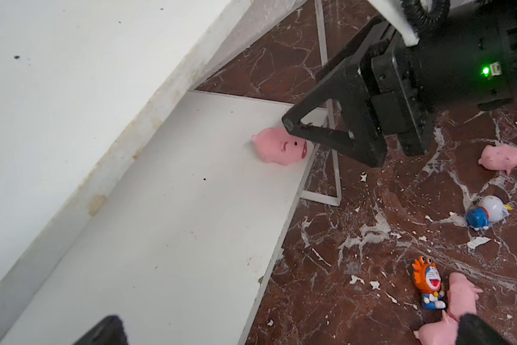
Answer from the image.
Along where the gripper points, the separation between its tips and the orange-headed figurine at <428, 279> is 198 mm.
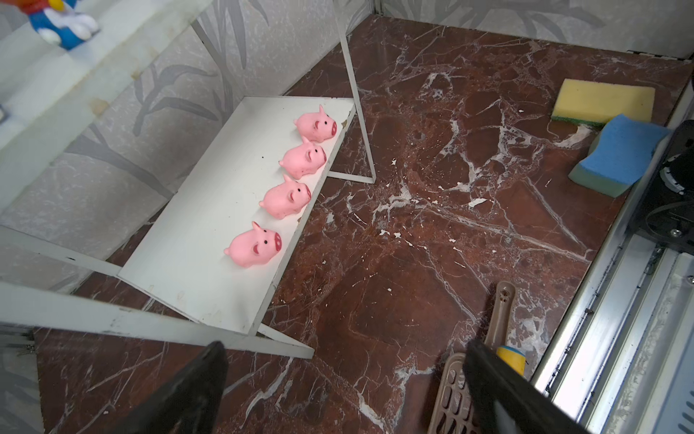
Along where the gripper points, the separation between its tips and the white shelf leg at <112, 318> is 24 mm.
